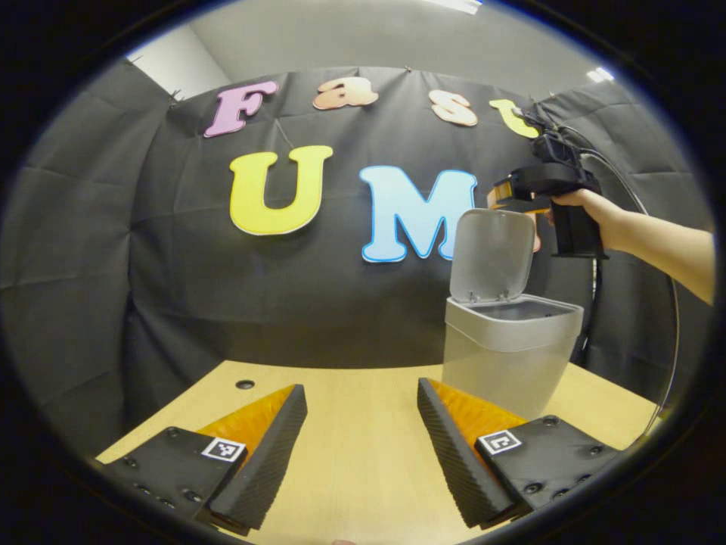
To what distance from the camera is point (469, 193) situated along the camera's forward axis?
27.63 inches

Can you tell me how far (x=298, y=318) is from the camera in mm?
698

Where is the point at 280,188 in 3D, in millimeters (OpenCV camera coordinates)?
(-250, -296, 669)

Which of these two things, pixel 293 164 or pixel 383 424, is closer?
pixel 383 424

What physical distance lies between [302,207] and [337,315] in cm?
37.8

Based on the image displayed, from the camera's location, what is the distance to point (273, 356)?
27.60 inches

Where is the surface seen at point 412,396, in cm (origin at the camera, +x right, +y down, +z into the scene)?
(13.1, 35.7, 53.5)

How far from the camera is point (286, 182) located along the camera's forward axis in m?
0.670

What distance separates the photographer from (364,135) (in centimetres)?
67.8

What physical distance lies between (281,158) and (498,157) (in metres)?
0.788

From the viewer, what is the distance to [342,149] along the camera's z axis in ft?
2.214

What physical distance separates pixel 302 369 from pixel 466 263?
599 mm

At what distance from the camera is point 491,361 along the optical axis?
292 mm

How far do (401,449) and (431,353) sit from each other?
0.438 meters

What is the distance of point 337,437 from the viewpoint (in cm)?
37.3

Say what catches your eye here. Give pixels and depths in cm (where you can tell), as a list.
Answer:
- grey desktop bin [510,356]: 27.4 cm
- wooden table [355,462]: 29.6 cm
- black cloth wall [174,288]: 64.7 cm
- cable [677,333]

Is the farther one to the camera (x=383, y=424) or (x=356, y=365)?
(x=356, y=365)

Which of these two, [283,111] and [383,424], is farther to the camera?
[283,111]
